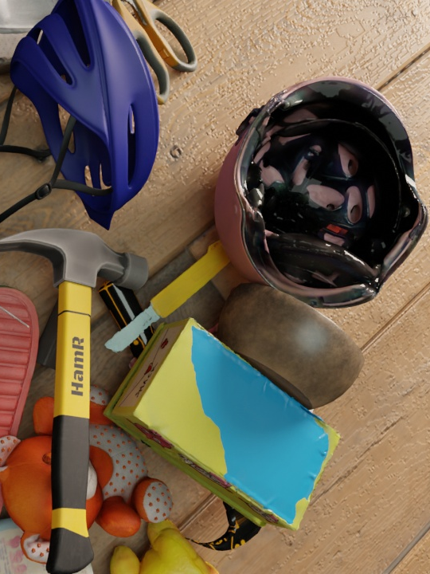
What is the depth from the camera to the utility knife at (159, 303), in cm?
80.2
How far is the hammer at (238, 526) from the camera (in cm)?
79.2
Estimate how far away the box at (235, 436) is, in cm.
75.5
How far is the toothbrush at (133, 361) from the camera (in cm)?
83.2
